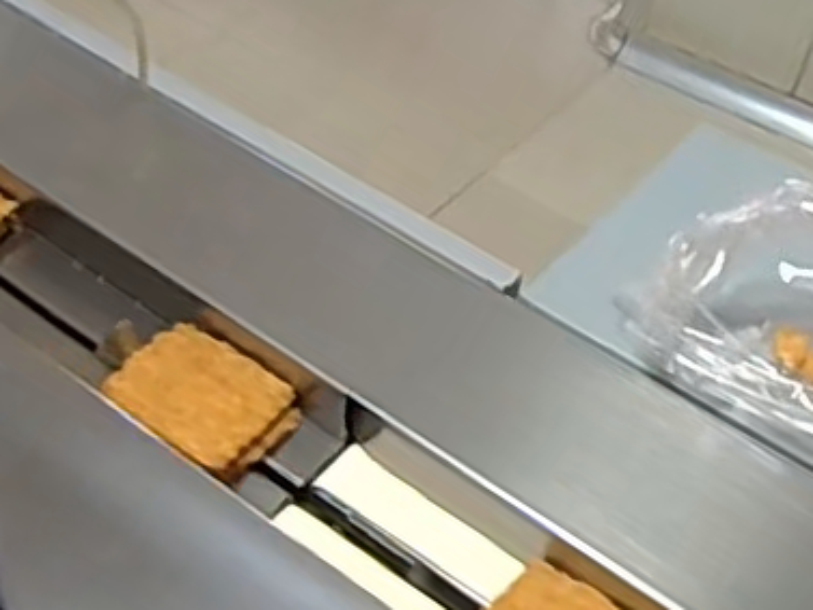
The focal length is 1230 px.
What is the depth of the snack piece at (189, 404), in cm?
67.1
